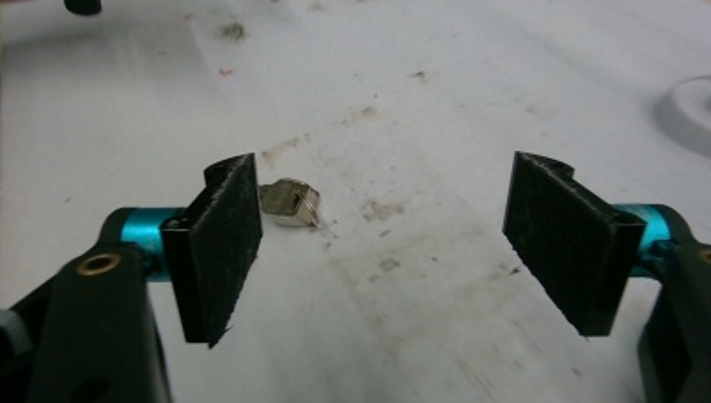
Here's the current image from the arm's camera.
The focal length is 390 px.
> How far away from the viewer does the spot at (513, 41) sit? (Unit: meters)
0.281 meters.
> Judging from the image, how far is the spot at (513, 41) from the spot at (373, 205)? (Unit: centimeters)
approx 18.0 centimeters
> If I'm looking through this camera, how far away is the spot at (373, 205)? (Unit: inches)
It's 7.7 inches away.
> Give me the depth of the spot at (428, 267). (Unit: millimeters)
The spot at (428, 267) sits about 175 millimeters away.
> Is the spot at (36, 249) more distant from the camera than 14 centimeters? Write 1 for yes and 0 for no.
1
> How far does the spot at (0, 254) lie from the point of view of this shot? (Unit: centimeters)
I'd estimate 18.7 centimeters.
